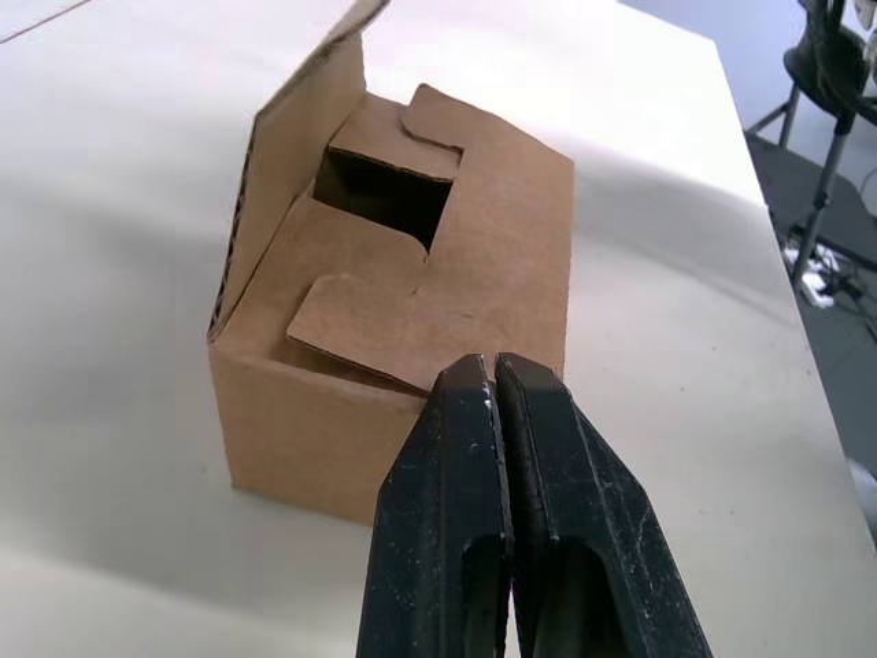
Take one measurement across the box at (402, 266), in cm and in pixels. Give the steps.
Real size ≈ 12.4 cm
Endpoints: (349, 518), (440, 92)
Size in the image = sqrt((440 - 349)^2 + (518 - 92)^2) = 436 px
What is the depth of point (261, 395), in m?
0.103
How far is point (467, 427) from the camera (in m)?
0.070
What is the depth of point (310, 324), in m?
0.101
